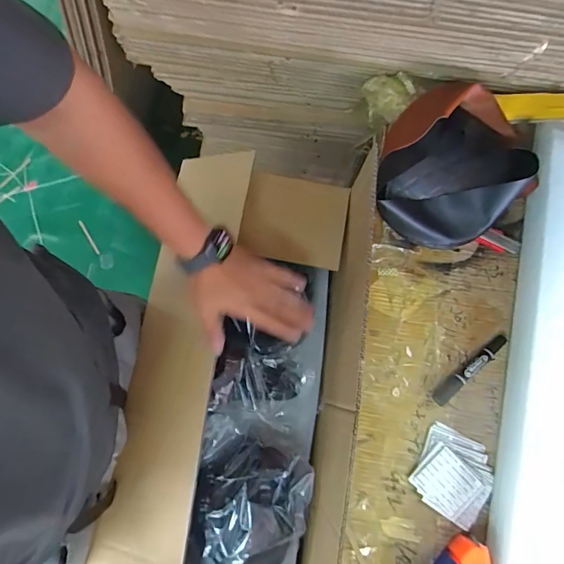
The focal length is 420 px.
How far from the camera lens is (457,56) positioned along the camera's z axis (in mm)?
618

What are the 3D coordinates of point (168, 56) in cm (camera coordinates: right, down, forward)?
(-20.8, -41.1, 77.5)

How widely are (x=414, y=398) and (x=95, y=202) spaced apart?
133.8cm

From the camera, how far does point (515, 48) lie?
584mm

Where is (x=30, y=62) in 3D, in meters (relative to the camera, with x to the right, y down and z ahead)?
(-0.166, -0.145, 0.280)

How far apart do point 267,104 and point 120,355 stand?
0.590m

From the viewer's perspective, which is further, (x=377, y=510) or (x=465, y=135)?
(x=465, y=135)

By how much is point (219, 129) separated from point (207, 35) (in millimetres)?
309

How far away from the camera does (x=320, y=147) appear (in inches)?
38.97

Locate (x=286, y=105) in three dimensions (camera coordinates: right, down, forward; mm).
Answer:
(10, -360, 867)

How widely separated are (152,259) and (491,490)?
1.262 metres

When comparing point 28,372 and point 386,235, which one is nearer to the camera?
point 28,372

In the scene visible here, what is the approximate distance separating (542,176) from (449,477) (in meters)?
0.461

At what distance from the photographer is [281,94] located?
2.735ft

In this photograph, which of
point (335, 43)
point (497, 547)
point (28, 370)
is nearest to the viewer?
point (28, 370)

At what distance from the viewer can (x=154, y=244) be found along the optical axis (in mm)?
1523

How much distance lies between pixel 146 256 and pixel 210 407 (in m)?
1.026

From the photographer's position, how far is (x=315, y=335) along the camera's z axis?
2.512ft

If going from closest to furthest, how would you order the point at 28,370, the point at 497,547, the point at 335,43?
1. the point at 28,370
2. the point at 497,547
3. the point at 335,43

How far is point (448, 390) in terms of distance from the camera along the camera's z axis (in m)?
0.615

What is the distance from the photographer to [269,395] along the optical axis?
65.4 centimetres

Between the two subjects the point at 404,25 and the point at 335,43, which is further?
the point at 335,43

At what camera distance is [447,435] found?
0.601 metres
